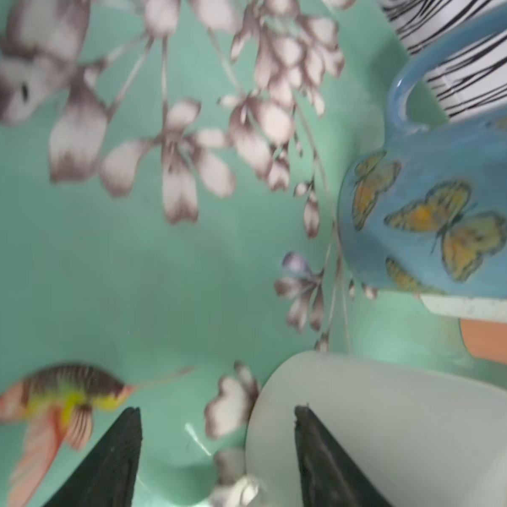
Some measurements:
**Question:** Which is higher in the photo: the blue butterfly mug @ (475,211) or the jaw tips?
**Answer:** the blue butterfly mug @ (475,211)

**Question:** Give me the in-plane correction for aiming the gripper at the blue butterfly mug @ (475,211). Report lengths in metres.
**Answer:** 0.104 m right, 0.051 m up

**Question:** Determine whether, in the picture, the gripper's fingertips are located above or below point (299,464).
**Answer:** above

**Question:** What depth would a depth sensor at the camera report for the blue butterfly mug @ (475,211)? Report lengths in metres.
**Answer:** 0.115 m

